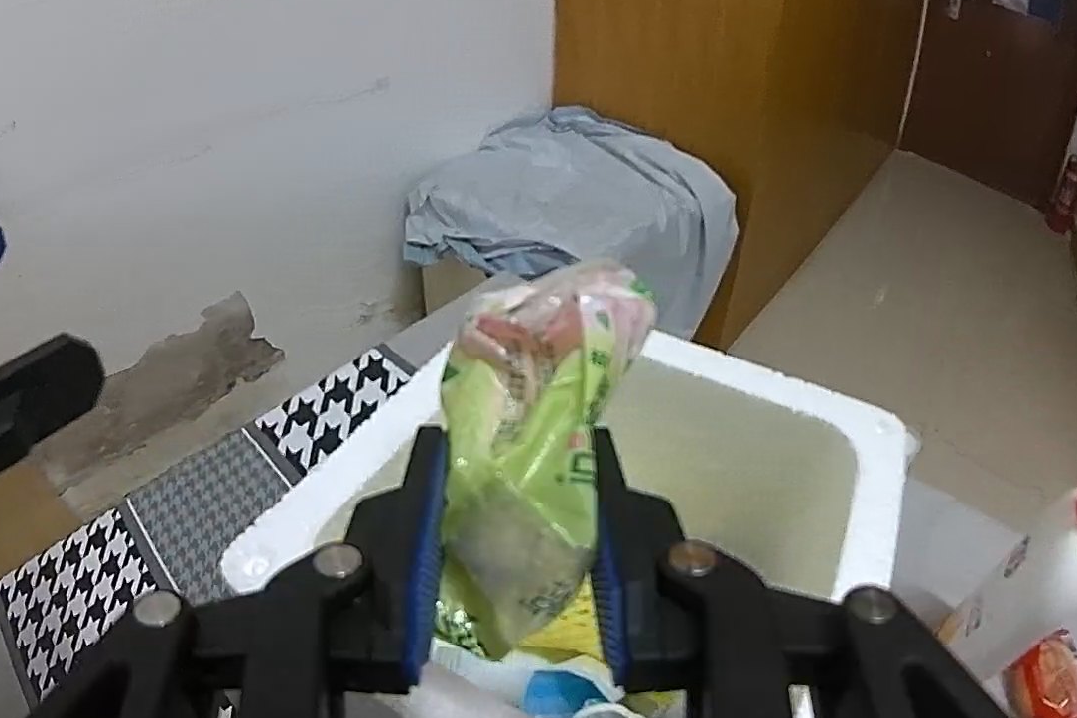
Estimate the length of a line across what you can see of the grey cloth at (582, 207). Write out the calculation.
Actual size ≈ 68.3 cm
Opposite edges: (436, 168), (732, 248)
Size in pixels = √((732 − 436)² + (248 − 168)²) = 307 px
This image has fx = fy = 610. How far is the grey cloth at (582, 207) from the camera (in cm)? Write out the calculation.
Depth = focal length × actual size ÷ size in pixels = 610 × 68.3 ÷ 307 = 135.7 cm
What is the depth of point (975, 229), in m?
2.25
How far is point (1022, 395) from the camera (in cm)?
138.3
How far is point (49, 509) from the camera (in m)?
0.91
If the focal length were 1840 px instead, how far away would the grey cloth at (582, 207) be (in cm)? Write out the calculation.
Depth = focal length × actual size ÷ size in pixels = 1840 × 68.3 ÷ 307 = 409.4 cm
